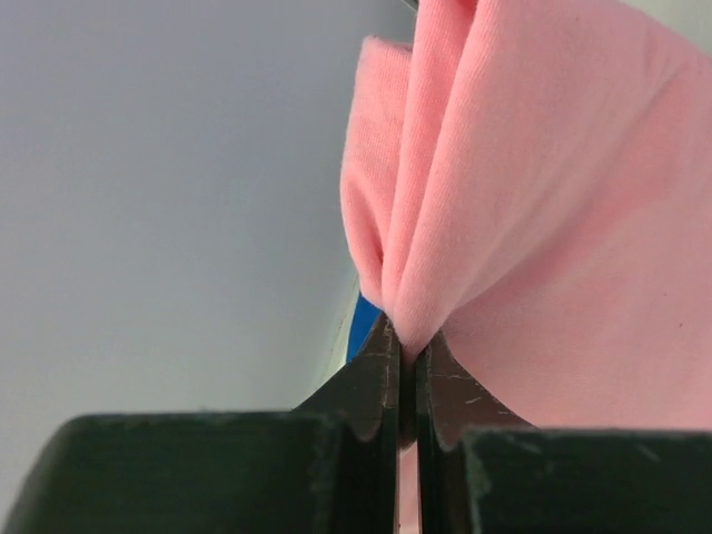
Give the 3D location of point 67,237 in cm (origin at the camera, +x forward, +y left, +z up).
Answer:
(35.5, 19.9, 2.0)

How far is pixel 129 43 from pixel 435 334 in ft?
1.05

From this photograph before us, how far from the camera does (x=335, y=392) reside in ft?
0.29

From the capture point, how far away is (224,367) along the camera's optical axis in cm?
47.5

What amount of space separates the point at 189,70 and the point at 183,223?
0.12 m

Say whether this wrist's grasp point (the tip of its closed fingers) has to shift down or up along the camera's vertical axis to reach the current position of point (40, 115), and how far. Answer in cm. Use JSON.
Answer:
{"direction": "up", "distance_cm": 11.4}

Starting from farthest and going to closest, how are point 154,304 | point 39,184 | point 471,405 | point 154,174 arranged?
point 154,304 → point 154,174 → point 39,184 → point 471,405

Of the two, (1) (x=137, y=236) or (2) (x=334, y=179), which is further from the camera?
(2) (x=334, y=179)

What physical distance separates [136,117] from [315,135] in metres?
0.15

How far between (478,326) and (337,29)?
1.150 ft

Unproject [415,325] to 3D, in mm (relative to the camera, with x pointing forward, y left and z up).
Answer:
(116, -15, -14)

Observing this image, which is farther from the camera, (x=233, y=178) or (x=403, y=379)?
(x=233, y=178)

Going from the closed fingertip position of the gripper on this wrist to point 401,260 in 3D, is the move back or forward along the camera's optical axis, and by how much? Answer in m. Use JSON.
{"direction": "back", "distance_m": 0.029}

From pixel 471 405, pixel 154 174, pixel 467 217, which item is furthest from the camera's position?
pixel 154 174

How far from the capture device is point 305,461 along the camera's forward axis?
0.03 meters

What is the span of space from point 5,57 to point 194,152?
0.12 meters

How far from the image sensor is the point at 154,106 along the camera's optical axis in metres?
0.36

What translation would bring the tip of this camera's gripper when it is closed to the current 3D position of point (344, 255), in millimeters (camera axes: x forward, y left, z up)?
(361, 27, 31)

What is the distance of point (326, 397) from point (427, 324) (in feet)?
0.13

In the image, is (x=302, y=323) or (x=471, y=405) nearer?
(x=471, y=405)

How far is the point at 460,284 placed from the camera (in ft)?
0.40

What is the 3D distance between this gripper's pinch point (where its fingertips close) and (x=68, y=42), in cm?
30.1

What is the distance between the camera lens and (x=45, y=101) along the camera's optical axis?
0.32 m

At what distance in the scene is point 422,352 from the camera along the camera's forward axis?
110 mm

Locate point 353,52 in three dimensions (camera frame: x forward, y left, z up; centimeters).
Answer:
(43.4, 0.1, 19.3)

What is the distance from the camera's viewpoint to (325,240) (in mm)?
489

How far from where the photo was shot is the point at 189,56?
359mm
